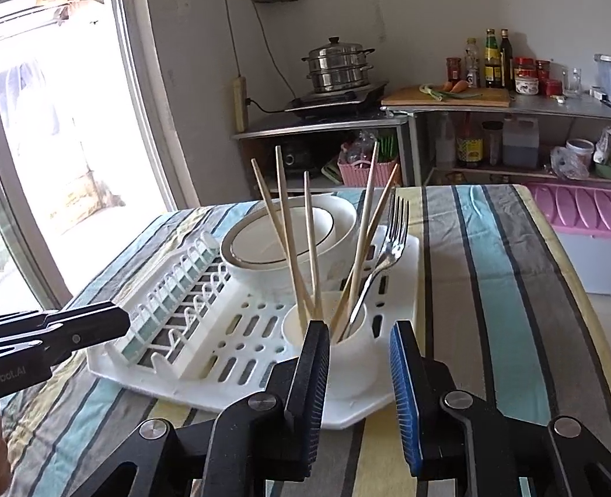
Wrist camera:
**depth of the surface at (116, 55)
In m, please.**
The surface at (116, 55) sits about 1.094 m away.

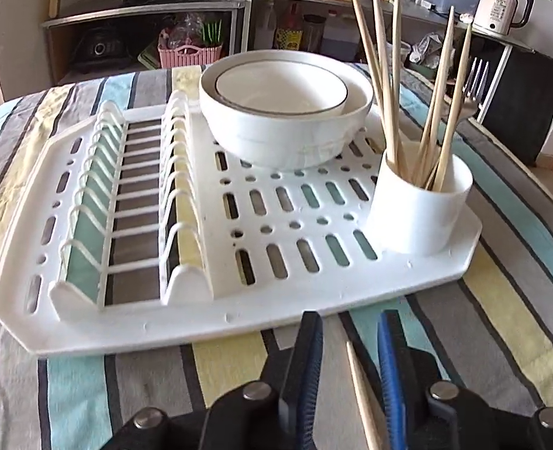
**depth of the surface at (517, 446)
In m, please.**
The surface at (517, 446) sits about 0.053 m away.

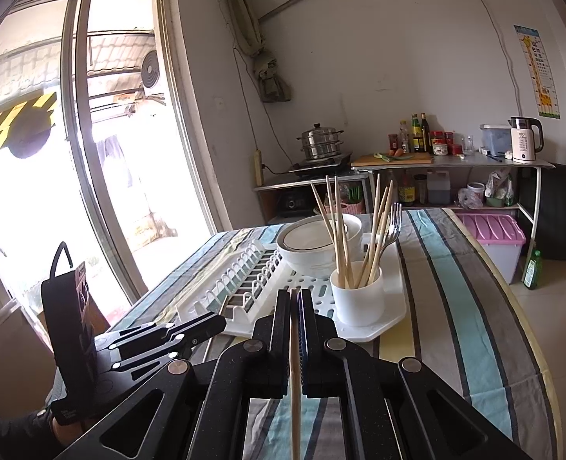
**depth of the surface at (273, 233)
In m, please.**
The surface at (273, 233) sits about 0.676 m away.

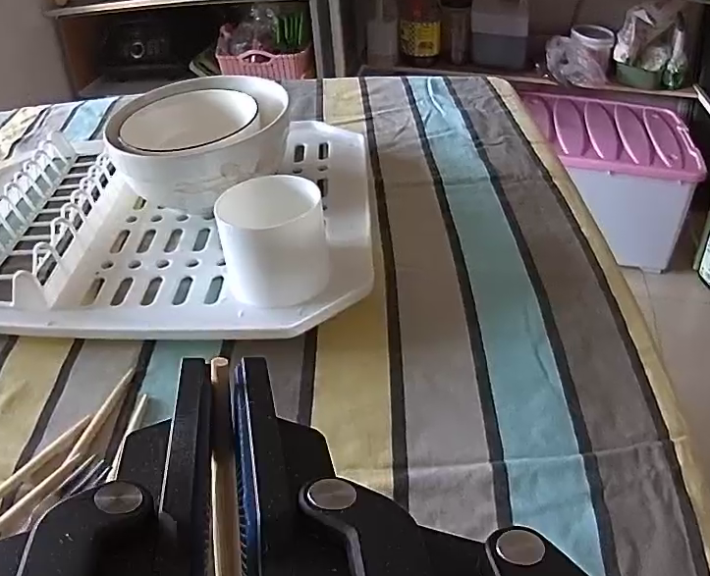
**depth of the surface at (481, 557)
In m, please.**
The surface at (481, 557) sits about 0.074 m away.

